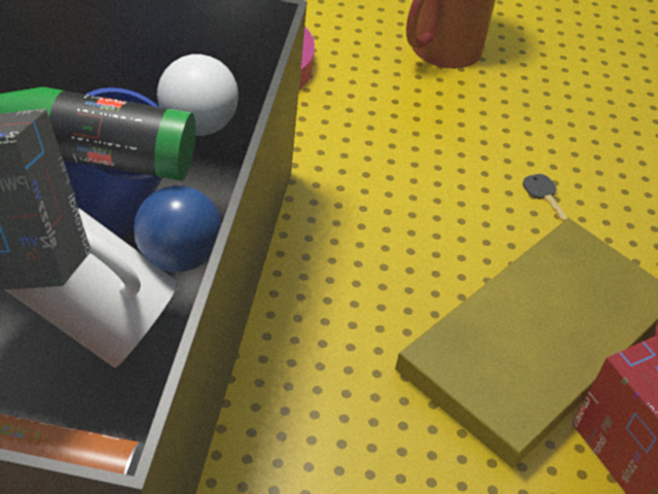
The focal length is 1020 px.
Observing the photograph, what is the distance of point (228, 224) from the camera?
0.578 meters

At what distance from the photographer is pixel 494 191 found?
2.840ft

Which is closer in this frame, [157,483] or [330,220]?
[157,483]

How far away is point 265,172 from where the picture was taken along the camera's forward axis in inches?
26.98

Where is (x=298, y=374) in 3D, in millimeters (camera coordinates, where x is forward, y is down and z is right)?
(720, 90, -21)

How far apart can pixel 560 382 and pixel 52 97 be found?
1.288 ft

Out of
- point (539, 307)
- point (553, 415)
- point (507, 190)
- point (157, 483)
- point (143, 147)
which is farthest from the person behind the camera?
point (507, 190)

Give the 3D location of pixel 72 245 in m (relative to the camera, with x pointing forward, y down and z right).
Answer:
(0.576, -0.001, -0.145)

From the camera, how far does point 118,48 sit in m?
0.788

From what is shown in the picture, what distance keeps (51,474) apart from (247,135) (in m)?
0.415

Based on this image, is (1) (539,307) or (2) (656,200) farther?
(2) (656,200)

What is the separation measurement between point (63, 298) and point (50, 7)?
0.259 m

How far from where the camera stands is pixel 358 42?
3.246 ft

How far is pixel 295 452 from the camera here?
2.222ft

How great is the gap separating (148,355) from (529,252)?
0.302 metres

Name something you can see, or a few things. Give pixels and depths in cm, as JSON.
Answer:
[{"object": "key", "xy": [543, 190], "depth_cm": 86.7}, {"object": "box", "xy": [533, 340], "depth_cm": 73.4}, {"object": "ball", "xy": [177, 228], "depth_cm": 63.9}]

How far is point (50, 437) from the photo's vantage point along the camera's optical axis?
605 millimetres

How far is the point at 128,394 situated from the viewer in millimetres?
692
